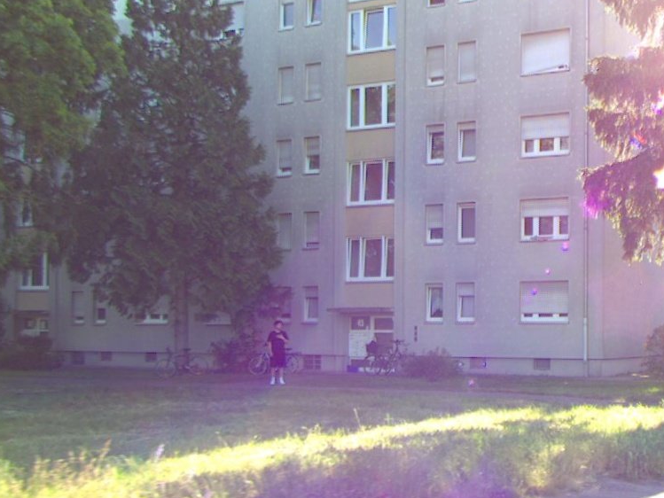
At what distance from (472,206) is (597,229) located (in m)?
4.63

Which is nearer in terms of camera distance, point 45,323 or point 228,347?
point 228,347

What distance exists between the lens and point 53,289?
39.7m

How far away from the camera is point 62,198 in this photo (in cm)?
2637

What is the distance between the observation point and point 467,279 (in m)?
29.7

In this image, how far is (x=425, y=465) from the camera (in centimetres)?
753

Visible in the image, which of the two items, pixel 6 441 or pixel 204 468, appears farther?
pixel 6 441

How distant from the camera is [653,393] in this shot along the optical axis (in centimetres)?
1894

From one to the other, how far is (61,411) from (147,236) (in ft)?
43.9

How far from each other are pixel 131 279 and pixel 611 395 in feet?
48.0

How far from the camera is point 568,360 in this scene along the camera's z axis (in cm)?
2735

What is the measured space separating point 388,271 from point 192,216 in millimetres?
9547

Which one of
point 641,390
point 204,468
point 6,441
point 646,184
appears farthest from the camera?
point 641,390

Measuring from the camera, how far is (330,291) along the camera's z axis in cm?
3245

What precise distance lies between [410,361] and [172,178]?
10135 millimetres

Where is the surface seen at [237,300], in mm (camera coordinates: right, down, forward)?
(-2949, 1622, 29322)

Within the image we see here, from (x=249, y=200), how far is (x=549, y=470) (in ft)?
73.9

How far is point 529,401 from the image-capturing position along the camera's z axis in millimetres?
17988

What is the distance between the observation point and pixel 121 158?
26.6 meters

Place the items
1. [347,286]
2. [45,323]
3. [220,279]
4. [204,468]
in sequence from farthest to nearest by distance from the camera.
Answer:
[45,323], [347,286], [220,279], [204,468]

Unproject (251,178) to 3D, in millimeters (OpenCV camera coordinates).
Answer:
(-2900, -2523, 34726)

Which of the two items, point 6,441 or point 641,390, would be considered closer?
point 6,441

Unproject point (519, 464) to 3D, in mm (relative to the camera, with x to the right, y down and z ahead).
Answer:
(1730, 1923, 7897)
